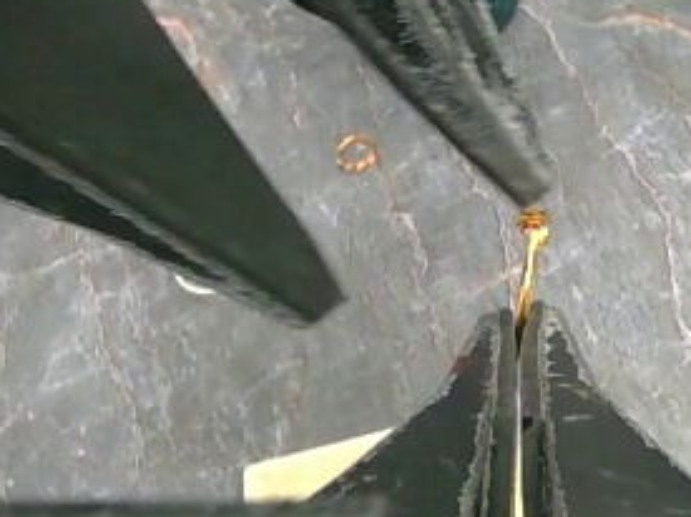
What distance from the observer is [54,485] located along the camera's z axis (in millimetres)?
462

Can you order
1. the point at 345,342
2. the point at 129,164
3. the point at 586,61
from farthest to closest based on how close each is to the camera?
the point at 586,61 > the point at 345,342 > the point at 129,164

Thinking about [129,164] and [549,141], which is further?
[549,141]

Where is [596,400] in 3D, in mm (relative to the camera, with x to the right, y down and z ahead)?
(27, 15, 105)

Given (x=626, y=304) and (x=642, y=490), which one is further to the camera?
(x=626, y=304)

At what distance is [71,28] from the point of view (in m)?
0.141

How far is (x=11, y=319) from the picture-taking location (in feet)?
1.702

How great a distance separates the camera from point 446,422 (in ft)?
0.330

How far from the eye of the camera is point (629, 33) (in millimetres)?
484

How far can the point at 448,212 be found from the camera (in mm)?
465

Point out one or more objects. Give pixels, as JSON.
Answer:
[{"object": "small copper ring", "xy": [358, 151]}]

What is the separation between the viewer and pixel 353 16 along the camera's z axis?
0.115 meters

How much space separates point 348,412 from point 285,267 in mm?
285

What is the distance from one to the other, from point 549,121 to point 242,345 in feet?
0.586

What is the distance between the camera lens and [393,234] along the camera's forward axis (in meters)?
0.469

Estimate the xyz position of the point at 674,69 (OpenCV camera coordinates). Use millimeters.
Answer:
(161, -93, 463)

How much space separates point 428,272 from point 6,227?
9.25 inches

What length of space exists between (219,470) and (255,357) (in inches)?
2.04
